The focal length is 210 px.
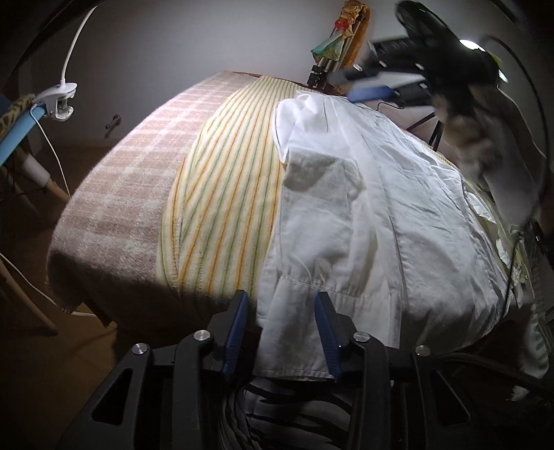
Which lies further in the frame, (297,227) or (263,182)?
(263,182)

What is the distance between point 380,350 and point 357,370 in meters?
0.011

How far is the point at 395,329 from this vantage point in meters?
0.114

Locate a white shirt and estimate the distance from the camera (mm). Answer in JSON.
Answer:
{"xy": [374, 215], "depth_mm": 170}

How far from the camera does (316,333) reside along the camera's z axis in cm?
11.3

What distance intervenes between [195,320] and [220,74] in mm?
568

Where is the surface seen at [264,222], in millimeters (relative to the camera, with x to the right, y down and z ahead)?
(-11, -12, 157)

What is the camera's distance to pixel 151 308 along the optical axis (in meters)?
0.125

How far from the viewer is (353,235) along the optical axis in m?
0.155

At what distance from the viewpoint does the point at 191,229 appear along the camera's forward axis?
138 mm

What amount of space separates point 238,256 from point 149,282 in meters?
0.061

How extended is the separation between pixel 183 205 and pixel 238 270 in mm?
68

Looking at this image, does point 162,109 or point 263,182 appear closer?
point 263,182

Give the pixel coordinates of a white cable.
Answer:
[57, 158]

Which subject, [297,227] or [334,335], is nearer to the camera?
[334,335]

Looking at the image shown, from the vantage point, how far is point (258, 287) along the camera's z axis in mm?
128

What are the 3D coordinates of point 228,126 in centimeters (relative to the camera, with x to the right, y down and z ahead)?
(-6.4, -14.0, 23.5)

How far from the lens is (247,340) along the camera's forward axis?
0.118 metres

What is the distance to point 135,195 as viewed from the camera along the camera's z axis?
14.3 centimetres
